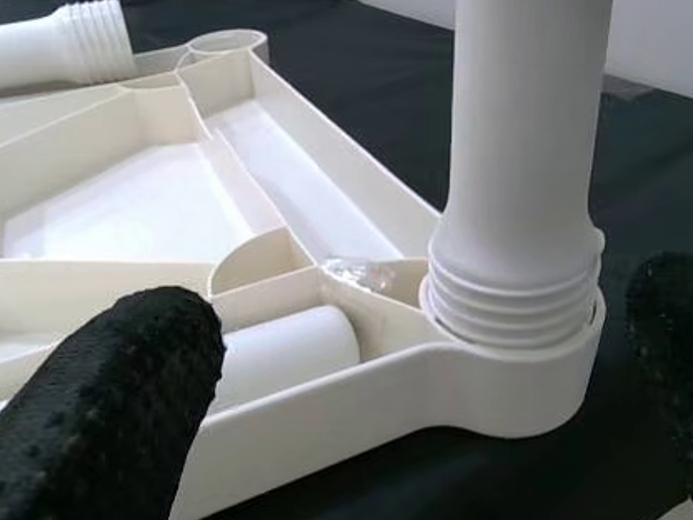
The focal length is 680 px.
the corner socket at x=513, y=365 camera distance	0.180 metres.
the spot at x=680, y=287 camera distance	0.087 metres.
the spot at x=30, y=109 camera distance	0.381 metres.
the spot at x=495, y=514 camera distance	0.190 metres.
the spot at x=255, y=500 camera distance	0.183 metres.
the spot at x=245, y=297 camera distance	0.217 metres.
